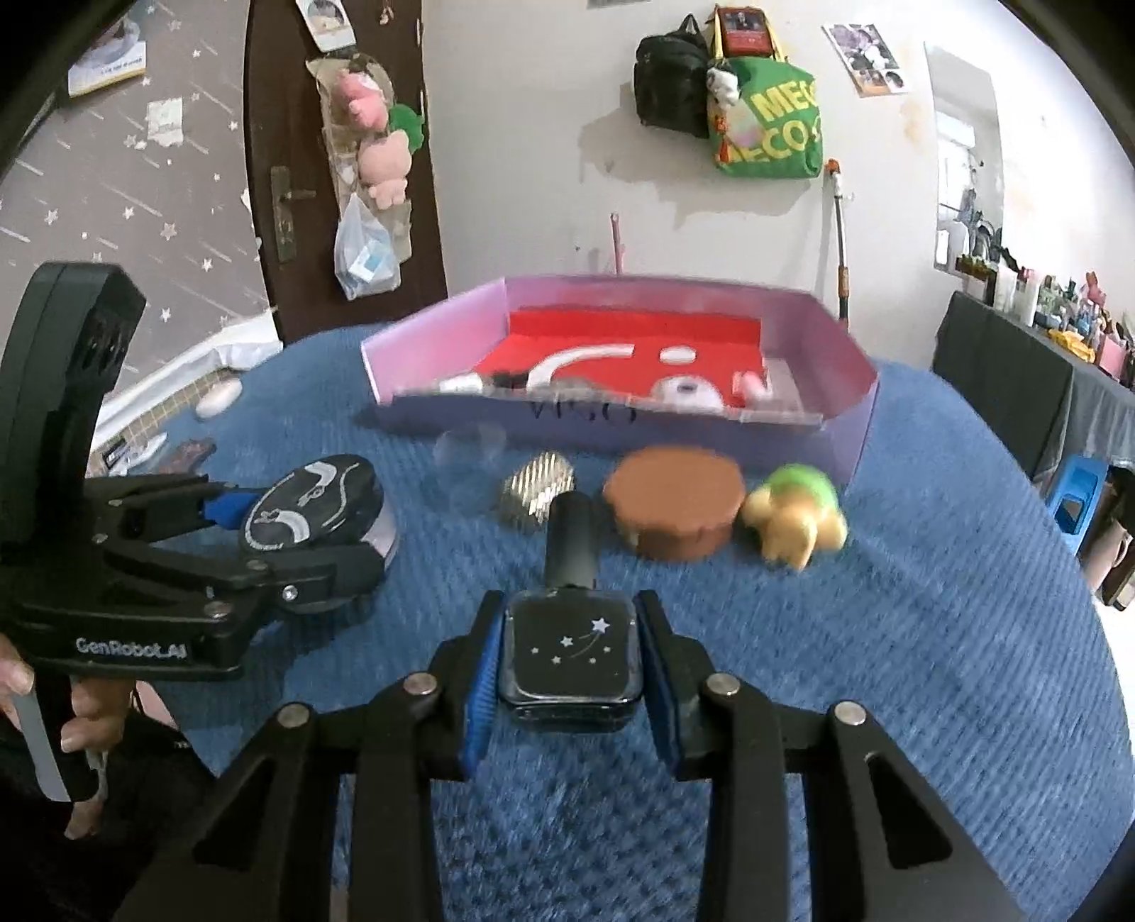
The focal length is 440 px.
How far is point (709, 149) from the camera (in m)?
0.956
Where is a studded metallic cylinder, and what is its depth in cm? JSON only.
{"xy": [536, 490], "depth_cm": 19.3}
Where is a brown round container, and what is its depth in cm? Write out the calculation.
Location: (674, 508)
Edges: (608, 503), (742, 503)
Size in pixels = 742 - 608 = 134 px
Real size ≈ 5.6 cm
Depth = focal length * real size / size in pixels = 440 * 5.6 / 134 = 18.4 cm
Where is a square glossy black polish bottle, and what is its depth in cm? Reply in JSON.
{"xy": [572, 657], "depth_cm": 10.1}
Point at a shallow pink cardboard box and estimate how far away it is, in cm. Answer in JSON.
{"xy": [848, 433], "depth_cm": 18.8}
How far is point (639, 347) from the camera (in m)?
0.390
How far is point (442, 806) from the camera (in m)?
0.102
